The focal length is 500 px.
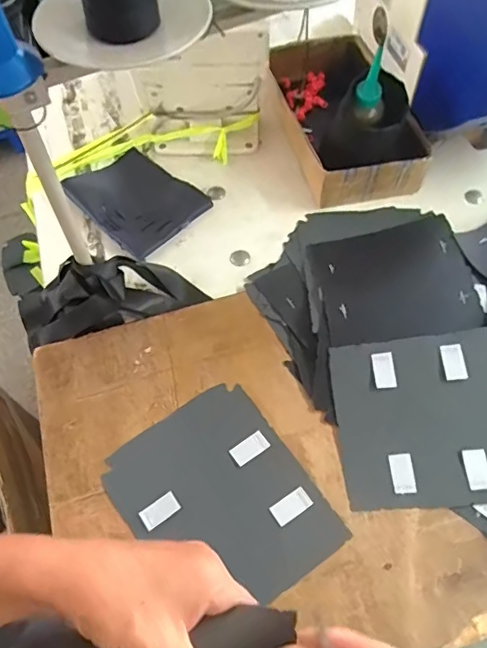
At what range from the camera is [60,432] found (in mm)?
511

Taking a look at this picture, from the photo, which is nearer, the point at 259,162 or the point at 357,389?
the point at 357,389

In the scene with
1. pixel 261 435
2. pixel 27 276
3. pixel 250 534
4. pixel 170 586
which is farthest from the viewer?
pixel 27 276

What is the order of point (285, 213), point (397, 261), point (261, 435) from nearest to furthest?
point (261, 435) → point (397, 261) → point (285, 213)

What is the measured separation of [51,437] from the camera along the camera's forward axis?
0.510 meters

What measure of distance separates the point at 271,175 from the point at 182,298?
9.09 inches

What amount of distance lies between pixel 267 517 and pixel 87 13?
433mm

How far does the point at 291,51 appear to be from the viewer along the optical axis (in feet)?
2.519

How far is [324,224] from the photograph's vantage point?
0.654 metres

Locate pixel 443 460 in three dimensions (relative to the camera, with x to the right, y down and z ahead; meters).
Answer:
(0.191, 0.131, 0.477)

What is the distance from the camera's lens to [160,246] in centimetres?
63.8

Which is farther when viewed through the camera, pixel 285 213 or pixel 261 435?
pixel 285 213

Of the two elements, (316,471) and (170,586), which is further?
(316,471)

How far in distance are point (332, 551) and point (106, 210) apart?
493mm

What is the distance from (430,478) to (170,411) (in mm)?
265

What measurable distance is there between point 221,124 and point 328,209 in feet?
0.658

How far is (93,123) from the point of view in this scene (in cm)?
79.2

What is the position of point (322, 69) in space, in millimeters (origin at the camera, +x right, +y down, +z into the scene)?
(122, -394, 798)

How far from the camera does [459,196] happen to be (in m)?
0.679

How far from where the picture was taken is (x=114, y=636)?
0.218m

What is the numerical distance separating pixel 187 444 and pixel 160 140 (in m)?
0.460

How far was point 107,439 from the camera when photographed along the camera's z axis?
0.505 m

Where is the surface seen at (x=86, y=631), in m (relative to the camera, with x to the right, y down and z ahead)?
(-0.072, 0.142, 0.220)
